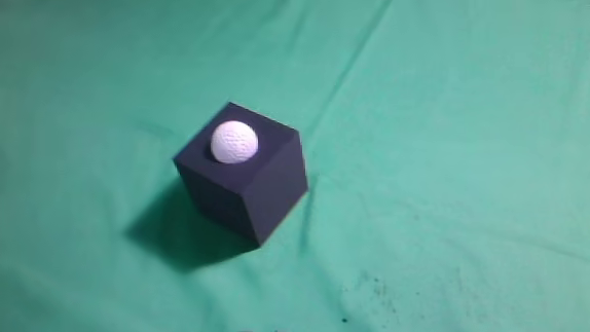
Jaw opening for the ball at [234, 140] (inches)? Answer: 1.6
